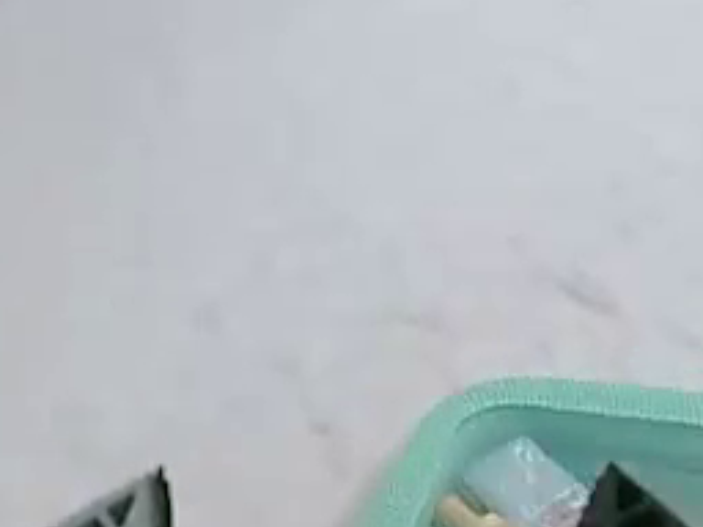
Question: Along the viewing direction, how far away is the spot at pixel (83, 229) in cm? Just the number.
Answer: 33.9

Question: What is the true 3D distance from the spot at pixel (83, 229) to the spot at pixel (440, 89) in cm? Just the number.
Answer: 10.7

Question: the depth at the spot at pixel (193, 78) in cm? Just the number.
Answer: 37.8

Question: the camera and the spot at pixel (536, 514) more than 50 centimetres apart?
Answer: No

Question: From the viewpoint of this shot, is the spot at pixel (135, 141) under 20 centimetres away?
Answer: No

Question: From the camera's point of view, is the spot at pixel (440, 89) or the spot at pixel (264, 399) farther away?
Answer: spot at pixel (440, 89)

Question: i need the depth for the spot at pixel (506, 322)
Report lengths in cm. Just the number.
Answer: 28.3

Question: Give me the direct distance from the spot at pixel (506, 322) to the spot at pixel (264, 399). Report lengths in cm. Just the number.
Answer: 5.7

